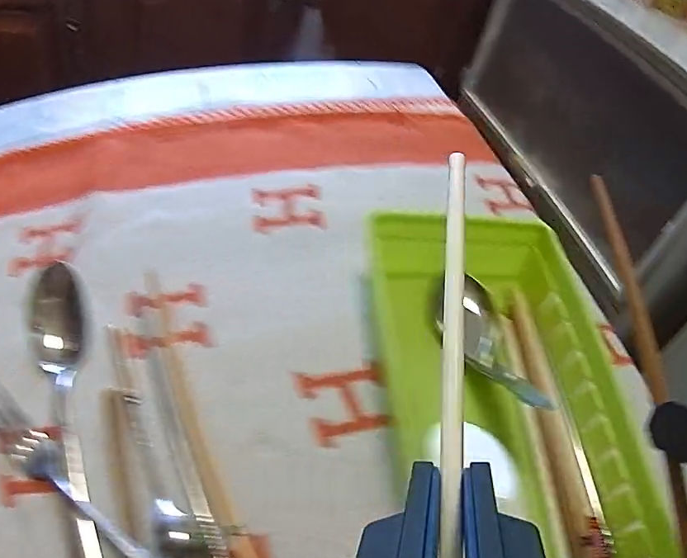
From the camera's viewpoint, is the surface at (x=40, y=346) closer in than the surface at (x=92, y=56)?
A) Yes
B) No

A

Say the depth of the surface at (x=288, y=437).
A) 24.5 centimetres
B) 17.5 centimetres

A

Depth estimate for the surface at (x=253, y=111), please.
A) 74.2 centimetres
B) 126.5 centimetres
C) 215.7 centimetres
D) 43.5 centimetres

D

Check whether the surface at (x=278, y=366) lies at a greater depth than the surface at (x=583, y=39).
A) Yes
B) No

B

What's the depth to the surface at (x=561, y=356)?
A) 58.0 centimetres
B) 27.5 centimetres

B

Roughly how far is the surface at (x=583, y=39) from the surface at (x=278, y=366) in the actual scene?
A) 69.6 centimetres
B) 152.7 centimetres
C) 31.7 centimetres

A

